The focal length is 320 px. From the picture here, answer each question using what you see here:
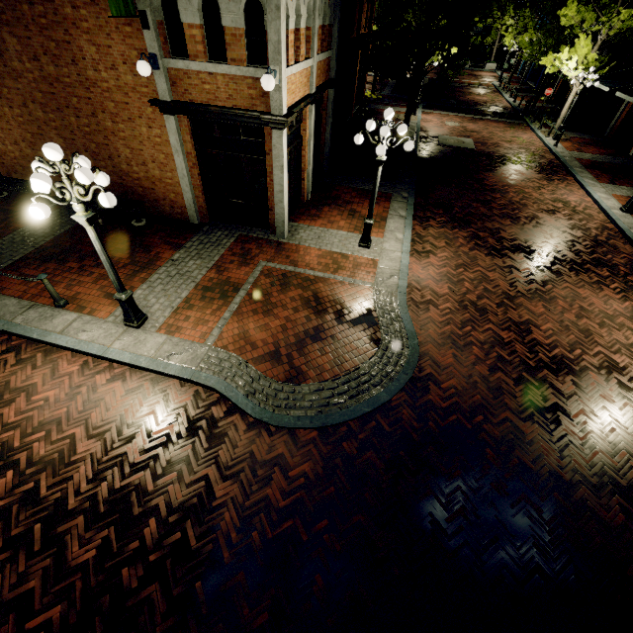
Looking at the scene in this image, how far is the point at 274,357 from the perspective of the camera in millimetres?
6785

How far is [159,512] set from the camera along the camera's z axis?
4703 mm

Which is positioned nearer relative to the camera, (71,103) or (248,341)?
(248,341)

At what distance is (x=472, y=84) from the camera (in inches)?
1390

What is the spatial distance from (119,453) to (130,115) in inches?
341

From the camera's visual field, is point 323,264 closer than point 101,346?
No

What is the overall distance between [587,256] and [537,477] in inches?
345

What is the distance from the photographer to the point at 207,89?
7812mm

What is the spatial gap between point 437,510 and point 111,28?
39.5ft

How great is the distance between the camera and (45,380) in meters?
6.17

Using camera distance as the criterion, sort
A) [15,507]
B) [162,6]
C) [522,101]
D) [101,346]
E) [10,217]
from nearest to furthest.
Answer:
[15,507] → [101,346] → [162,6] → [10,217] → [522,101]

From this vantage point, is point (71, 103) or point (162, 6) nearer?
point (162, 6)

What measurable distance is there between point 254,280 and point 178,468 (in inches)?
191

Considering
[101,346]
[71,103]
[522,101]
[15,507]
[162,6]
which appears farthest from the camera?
[522,101]

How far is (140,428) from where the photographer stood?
5.59m

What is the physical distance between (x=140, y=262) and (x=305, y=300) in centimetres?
478

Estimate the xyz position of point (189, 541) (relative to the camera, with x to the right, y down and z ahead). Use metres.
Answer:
(-1.80, 3.18, 4.48)

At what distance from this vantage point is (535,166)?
16719mm

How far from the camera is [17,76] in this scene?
8703 mm

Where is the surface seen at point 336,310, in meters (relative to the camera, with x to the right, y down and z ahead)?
(0.50, -0.16, 7.85)

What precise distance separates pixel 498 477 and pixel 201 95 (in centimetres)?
1051

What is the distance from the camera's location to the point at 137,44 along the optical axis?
7.45 meters

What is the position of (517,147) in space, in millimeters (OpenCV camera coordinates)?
(12073, -10115, 18984)
